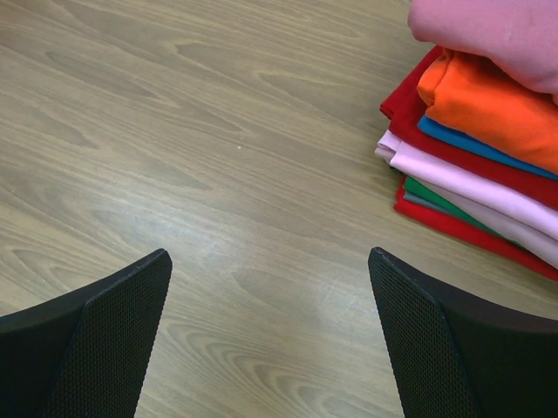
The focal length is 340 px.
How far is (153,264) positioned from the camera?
12.9 centimetres

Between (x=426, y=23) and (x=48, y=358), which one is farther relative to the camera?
(x=426, y=23)

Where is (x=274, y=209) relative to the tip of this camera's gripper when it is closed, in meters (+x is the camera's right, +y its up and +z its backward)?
(-0.001, 0.021, -0.192)

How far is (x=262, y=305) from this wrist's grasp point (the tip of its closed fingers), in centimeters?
17.9

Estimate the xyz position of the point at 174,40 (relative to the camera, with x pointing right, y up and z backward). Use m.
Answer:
(-0.127, 0.204, -0.405)

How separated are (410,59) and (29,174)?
1.434 feet

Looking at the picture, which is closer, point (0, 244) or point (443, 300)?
point (443, 300)

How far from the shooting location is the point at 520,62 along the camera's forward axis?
196 mm

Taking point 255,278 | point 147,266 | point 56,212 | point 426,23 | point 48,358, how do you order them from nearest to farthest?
point 48,358, point 147,266, point 426,23, point 255,278, point 56,212

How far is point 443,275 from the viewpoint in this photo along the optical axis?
31.7cm

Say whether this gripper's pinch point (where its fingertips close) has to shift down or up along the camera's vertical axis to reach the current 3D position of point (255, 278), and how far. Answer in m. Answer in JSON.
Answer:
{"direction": "down", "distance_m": 0.044}

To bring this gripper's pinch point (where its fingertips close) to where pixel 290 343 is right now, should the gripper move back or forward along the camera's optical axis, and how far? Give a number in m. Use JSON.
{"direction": "forward", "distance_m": 0.155}

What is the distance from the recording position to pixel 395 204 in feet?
1.077

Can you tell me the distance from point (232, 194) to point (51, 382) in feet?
0.915

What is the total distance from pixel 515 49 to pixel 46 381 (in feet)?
0.843

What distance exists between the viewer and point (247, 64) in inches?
15.45

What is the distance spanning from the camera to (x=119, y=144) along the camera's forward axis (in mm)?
367

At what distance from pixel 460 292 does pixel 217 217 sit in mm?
271

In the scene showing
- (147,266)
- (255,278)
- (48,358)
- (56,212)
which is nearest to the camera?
(48,358)

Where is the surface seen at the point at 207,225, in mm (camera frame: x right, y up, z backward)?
(-73, -15, -338)

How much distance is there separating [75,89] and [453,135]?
399 mm

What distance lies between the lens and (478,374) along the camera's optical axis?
0.066 metres

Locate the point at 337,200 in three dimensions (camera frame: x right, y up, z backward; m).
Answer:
(0.056, 0.010, -0.341)

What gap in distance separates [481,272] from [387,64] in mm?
243

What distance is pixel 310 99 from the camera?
37.6 centimetres

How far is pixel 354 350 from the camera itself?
301 mm

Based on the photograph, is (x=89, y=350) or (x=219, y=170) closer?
(x=89, y=350)
